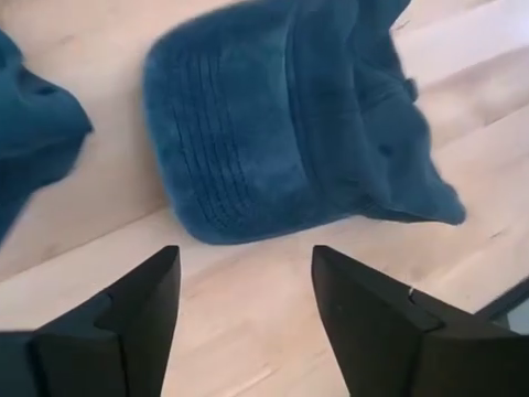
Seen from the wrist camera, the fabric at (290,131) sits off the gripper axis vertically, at 26 mm up.
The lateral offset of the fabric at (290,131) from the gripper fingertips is 29 mm to the right.
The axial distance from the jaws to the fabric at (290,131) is 92 mm.
